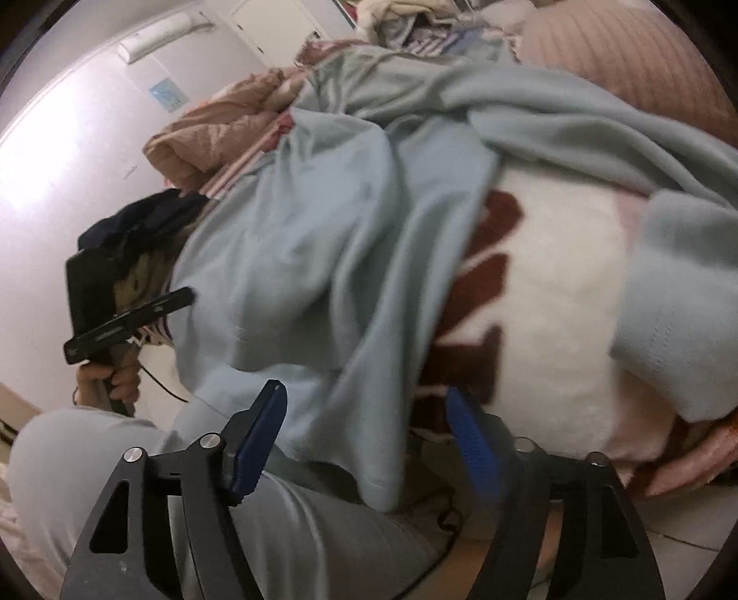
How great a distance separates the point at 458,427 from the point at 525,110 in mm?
169

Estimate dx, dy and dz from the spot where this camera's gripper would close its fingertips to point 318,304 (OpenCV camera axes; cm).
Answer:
(-2.5, -4.1, 2.1)

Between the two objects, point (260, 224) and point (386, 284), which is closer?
point (386, 284)

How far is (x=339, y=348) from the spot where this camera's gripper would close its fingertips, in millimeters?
24

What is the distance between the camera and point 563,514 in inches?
1.89

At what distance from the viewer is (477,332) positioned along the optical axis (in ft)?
0.35

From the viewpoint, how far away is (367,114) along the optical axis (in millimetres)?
248

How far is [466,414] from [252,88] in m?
1.24

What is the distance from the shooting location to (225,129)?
715 mm

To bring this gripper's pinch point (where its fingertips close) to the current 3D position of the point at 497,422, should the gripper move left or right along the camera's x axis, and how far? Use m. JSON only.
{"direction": "right", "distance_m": 0.043}

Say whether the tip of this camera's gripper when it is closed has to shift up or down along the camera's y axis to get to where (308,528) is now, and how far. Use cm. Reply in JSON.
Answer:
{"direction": "down", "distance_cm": 6.2}

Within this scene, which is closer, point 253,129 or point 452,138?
point 452,138

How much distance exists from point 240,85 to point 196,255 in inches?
48.05

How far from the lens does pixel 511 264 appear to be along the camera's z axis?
4.17 inches

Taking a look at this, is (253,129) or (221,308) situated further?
(253,129)

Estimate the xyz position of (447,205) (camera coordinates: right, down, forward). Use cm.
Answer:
(4.4, -5.7, 13.8)

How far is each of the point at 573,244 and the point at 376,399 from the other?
10.6 centimetres

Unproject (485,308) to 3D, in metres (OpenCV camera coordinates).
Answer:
(0.049, -0.002, 0.106)

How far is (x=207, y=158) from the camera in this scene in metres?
0.70

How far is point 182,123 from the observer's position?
25.40 inches

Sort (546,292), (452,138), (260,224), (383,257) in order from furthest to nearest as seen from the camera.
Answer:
1. (260,224)
2. (452,138)
3. (383,257)
4. (546,292)

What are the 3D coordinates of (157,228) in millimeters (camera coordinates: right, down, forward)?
(-338, -139, 362)

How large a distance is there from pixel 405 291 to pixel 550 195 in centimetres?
8.9

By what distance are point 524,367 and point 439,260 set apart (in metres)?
0.06

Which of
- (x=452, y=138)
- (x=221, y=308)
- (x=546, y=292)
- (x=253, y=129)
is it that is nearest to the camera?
(x=546, y=292)

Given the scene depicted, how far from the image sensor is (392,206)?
0.16 m

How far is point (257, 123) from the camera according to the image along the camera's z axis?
813 mm
